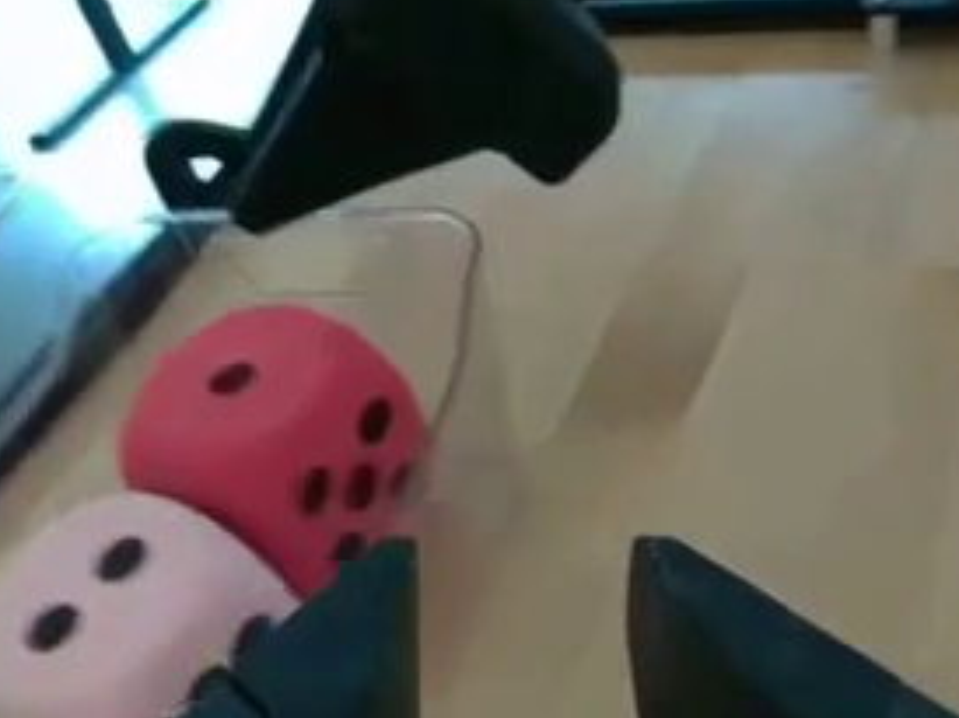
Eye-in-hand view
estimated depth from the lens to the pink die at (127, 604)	12.9 inches
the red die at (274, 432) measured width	3.9 inches
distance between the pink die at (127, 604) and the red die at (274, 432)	2.8 inches
